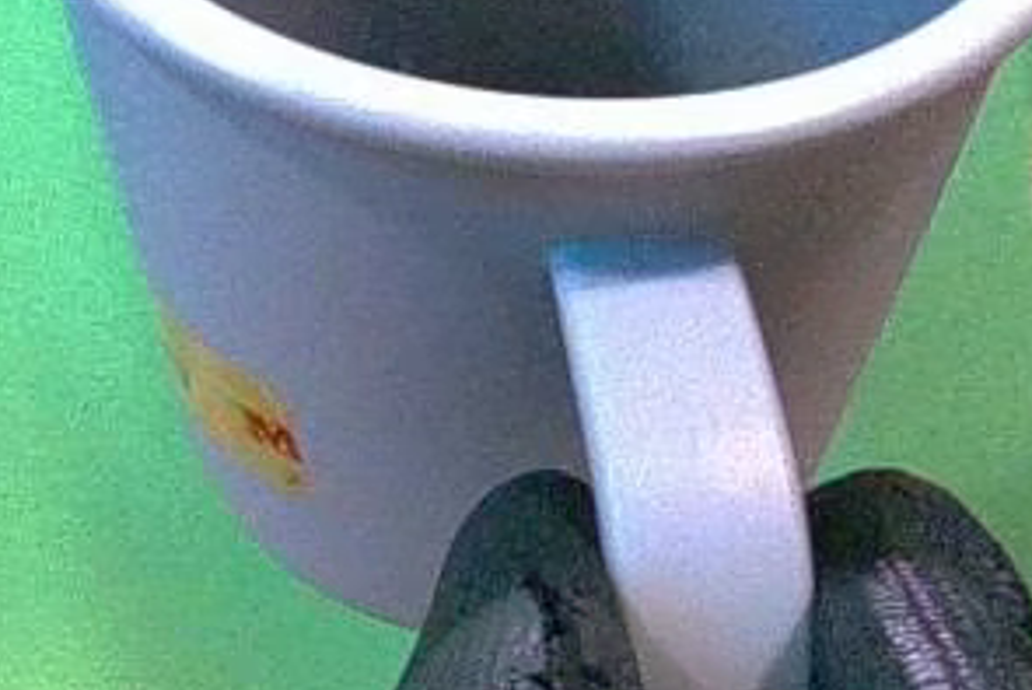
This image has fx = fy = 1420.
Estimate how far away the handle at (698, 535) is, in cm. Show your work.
True span ≈ 1.1 cm
Edges: (608, 553), (803, 515)
Span in the image = √((803 - 608)² + (553 - 515)²) = 199 px
Distance from the camera = focal length × true span / span in the image = 1420 × 1.1 / 199 = 7.8 cm
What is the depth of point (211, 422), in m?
0.13
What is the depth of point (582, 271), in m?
0.09
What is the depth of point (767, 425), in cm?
8.0
